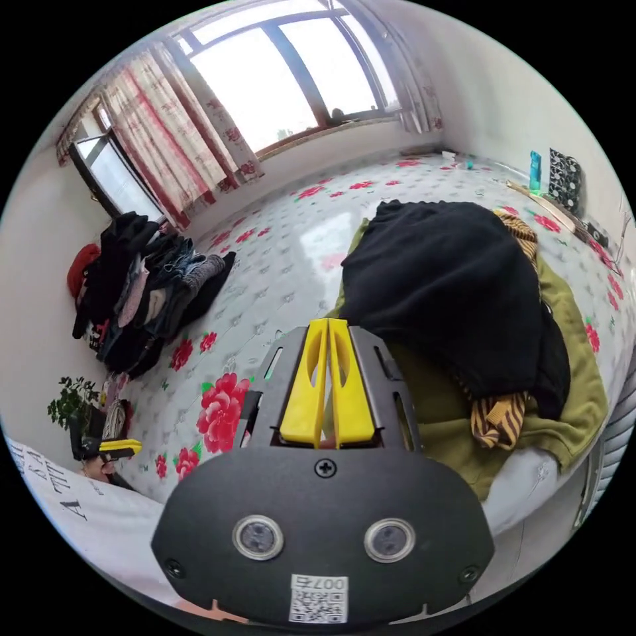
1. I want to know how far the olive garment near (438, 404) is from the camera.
9.2 in.
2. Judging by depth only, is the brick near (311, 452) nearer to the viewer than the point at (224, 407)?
No brick in view.
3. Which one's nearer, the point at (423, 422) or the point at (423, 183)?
The point at (423, 422).
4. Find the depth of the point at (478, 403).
7.6 in.
